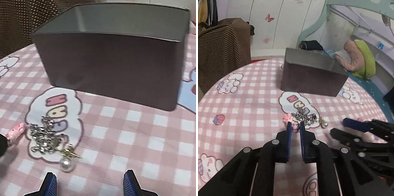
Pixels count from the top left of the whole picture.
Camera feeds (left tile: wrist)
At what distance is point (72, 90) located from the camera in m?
0.21

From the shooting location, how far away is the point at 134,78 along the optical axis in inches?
6.27

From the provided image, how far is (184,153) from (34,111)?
149 millimetres

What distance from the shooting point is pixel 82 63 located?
0.17 metres

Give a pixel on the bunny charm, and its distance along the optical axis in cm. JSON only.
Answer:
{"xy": [16, 132], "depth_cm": 16.5}

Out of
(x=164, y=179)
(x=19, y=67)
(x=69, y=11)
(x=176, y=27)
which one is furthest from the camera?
(x=19, y=67)

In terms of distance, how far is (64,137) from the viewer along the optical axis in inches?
6.29

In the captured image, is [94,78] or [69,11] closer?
[94,78]

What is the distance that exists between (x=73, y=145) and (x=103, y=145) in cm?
2.5

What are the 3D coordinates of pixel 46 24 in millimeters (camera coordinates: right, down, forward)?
(-54, -81, 192)

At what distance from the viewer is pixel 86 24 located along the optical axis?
16.8cm

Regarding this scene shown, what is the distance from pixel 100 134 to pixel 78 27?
0.10 meters

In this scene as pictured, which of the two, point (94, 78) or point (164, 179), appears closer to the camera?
point (164, 179)

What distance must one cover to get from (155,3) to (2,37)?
108.0cm

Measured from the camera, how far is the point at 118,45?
143mm

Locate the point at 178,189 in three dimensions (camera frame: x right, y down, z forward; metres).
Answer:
(0.057, 0.060, 0.111)

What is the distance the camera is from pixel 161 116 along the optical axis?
0.529 feet

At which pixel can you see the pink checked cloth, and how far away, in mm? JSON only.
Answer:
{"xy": [153, 143], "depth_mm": 142}

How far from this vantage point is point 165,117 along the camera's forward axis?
159mm
